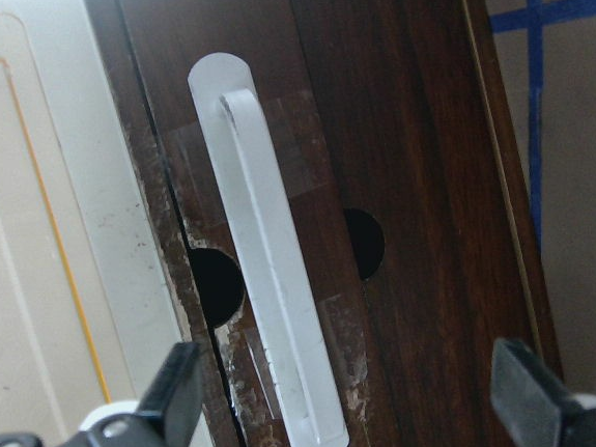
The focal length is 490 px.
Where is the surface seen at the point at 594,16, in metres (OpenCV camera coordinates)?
(0.131, -0.092, 0.211)

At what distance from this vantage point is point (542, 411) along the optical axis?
4.35 inches

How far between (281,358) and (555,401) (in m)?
0.143

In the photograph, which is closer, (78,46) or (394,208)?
(78,46)

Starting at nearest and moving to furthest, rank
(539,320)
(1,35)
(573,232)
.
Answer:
(1,35), (573,232), (539,320)

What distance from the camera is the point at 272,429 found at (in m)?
0.238

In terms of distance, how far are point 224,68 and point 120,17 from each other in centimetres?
5.0

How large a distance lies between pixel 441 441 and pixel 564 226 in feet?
0.448

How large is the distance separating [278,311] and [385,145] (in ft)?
0.338

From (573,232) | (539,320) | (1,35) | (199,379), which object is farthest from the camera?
(539,320)

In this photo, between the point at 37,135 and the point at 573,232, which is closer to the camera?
the point at 37,135

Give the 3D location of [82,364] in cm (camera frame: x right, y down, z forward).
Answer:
(-9.9, 6.5, 22.5)

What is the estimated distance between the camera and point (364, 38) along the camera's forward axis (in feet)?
0.825

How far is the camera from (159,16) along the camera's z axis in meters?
0.222

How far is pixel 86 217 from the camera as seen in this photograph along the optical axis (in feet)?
0.732

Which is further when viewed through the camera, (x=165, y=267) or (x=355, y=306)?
(x=355, y=306)

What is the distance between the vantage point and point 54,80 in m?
0.218

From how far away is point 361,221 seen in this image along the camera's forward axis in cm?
25.3

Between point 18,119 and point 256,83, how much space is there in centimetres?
10.7

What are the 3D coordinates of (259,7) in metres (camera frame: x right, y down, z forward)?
(-0.018, -0.104, 0.234)

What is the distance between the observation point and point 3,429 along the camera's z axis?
219 millimetres

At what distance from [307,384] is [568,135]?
0.178 meters

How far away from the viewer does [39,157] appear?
218 millimetres
